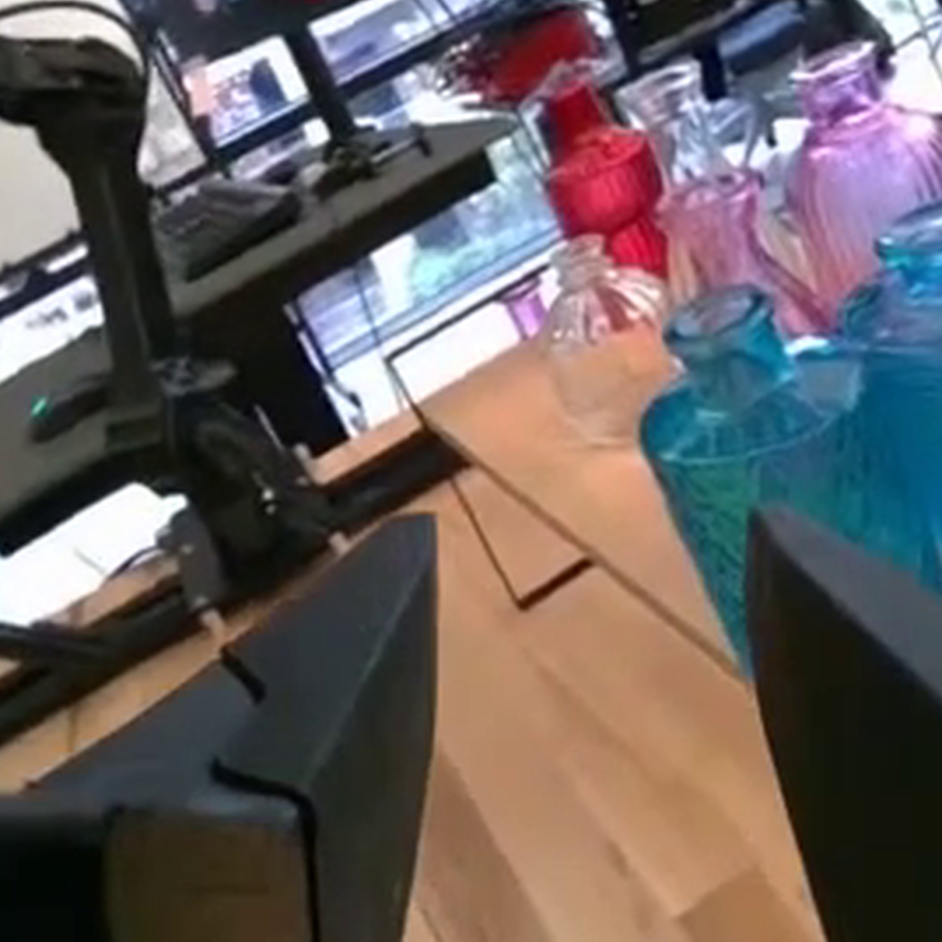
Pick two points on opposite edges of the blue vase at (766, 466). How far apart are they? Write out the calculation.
Actual size ~ 5.1 cm
Edge pixels: (671, 508), (858, 427)
Size in pixels = sqrt((858 - 671)**2 + (508 - 427)**2) = 204 px
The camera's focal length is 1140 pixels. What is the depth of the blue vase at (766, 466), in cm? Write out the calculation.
Depth = focal length * actual size / size in pixels = 1140 * 5.1 / 204 = 28.5 cm
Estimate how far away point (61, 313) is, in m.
3.16
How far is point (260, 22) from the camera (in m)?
1.40
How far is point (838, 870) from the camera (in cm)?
8.4
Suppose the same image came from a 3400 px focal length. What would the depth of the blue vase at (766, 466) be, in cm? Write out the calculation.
Depth = focal length * actual size / size in pixels = 3400 * 5.1 / 204 = 85.0 cm
